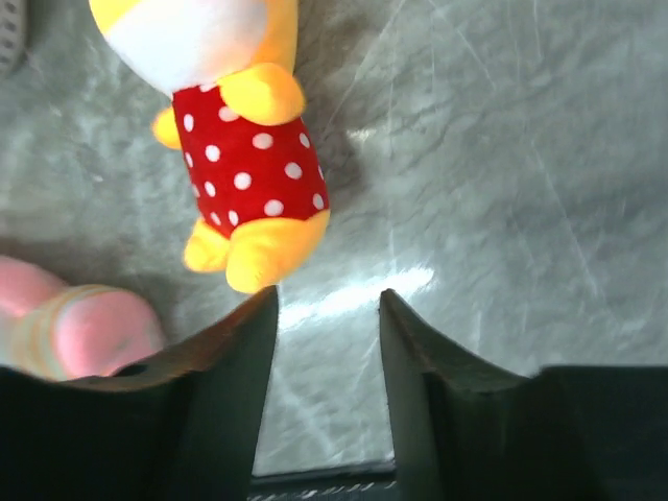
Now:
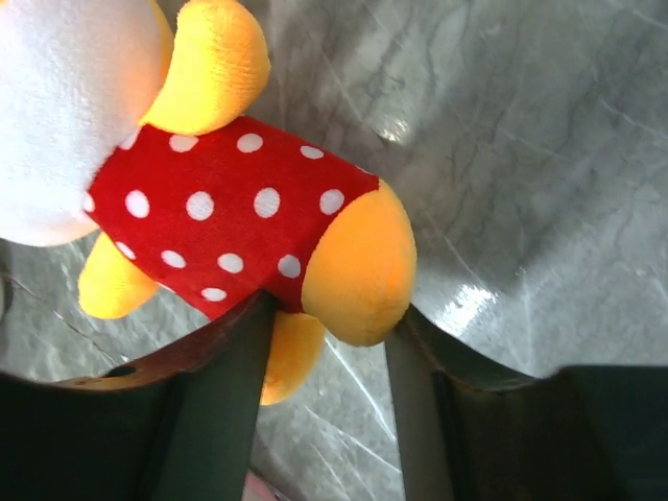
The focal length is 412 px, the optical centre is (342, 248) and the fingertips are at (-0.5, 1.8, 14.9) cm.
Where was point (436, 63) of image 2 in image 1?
[447, 133]
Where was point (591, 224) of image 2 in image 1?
[468, 266]
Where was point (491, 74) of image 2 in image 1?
[470, 158]
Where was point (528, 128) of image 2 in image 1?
[470, 198]
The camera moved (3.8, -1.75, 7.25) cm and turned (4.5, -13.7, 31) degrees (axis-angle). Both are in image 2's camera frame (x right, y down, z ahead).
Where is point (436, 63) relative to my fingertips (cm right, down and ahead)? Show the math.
Same point in image 1: (447, 133)
Lens distortion: small
With the camera's turn undone = (447, 133) rotated by (-4.5, 13.7, -31) degrees = (479, 93)
Disparity in x = 479 - 436 = 43 px
Pixels from centre = 479 - 342 = 137 px
Depth = (focal length · move right - pixels from centre · move ahead) / disparity = (412 · 3.8 - 137 · 7.25) / 43 = (1565.6 - 993.25) / 43 = 572.35 / 43 = 13.3 cm
Right of the camera = (x - centre x) · depth / focal length = (436 - 342) · 13.3 / 412 = 3.0 cm
Down from the camera = (y - centre y) · depth / focal length = (63 - 248) · 13.3 / 412 = -6.0 cm
Offset = (right, down, depth) - fingertips = (3.0, -6.0, 13.3) - (-0.5, 1.8, 14.9) = (3.5, -7.8, -1.6) cm
If I closed now, would that point be between the fingertips? no
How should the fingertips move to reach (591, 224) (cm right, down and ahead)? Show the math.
Same point in image 1: (468, 266)
Lens distortion: small
With the camera's turn undone = (468, 266) rotated by (-4.5, 13.7, -31) degrees = (581, 198)
Disparity in y = 198 - 224 = -26 px
Pixels from centre = 198 - 248 = -50 px
Depth = (focal length · move down - pixels from centre · move ahead) / disparity = (412 · (-1.75) - (-50) · 7.25) / (-26) = (-721 - (-362.5)) / (-26) = -358.5 / (-26) = 13.8 cm
Right of the camera = (x - centre x) · depth / focal length = (591 - 342) · 13.8 / 412 = 8.3 cm
Down from the camera = (y - centre y) · depth / focal length = (224 - 248) · 13.8 / 412 = -0.8 cm
Offset = (right, down, depth) - fingertips = (8.3, -0.8, 13.8) - (-0.5, 1.8, 14.9) = (8.8, -2.6, -1.1) cm
If I closed now, would that point be between the fingertips? no
